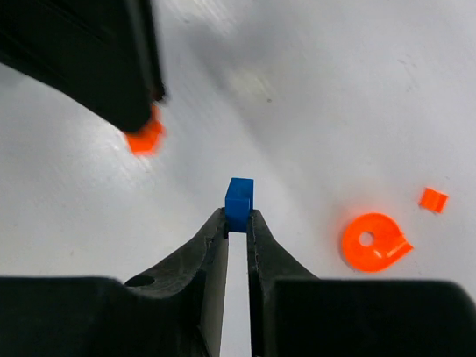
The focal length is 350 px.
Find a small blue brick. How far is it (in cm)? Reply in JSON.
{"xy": [239, 191], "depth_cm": 13.9}
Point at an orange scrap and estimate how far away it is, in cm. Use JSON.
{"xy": [432, 200], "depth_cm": 27.9}
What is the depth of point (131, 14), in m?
0.10
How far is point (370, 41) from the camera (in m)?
0.27
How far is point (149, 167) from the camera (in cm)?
27.6
